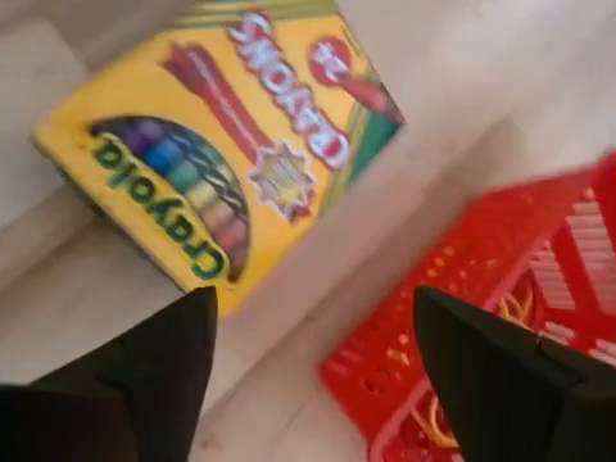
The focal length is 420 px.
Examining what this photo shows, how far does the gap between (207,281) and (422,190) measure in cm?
11.6

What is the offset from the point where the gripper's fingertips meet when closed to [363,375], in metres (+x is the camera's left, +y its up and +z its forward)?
(-0.017, -0.031, 0.038)

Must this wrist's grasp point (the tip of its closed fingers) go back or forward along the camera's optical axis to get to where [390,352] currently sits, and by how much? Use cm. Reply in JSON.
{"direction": "forward", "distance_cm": 4.1}

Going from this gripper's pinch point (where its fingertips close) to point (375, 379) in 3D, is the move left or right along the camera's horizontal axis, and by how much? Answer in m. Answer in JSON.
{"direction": "right", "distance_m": 0.020}

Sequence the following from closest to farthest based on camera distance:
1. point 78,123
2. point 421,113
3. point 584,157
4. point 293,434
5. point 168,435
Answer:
point 168,435, point 78,123, point 293,434, point 421,113, point 584,157

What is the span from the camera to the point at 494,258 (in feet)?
0.507

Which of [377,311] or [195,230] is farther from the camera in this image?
[377,311]

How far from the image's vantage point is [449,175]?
0.203 meters

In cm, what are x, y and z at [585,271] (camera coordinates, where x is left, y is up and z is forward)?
(-13.7, -2.0, 21.3)

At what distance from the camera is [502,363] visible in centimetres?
7.3

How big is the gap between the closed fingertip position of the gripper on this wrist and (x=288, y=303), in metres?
0.055

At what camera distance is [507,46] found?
0.218 m

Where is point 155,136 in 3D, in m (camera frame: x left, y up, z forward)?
(0.041, 0.025, 0.110)

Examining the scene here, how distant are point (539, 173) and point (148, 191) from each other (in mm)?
216

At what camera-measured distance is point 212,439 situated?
0.493 ft

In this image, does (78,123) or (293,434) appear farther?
(293,434)

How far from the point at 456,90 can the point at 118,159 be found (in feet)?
0.528

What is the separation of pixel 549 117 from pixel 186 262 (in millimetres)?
222

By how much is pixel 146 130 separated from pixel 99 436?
0.081m

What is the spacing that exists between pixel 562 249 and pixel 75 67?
0.225 metres

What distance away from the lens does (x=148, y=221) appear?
110 millimetres

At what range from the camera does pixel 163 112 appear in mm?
110

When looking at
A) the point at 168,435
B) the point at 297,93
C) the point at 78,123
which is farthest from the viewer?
the point at 297,93

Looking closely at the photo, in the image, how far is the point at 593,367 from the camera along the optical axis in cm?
6.6

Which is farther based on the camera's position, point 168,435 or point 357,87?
point 357,87

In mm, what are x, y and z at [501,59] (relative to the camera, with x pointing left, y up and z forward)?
(-97, 87, 217)

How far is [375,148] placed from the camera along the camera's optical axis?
14.6cm
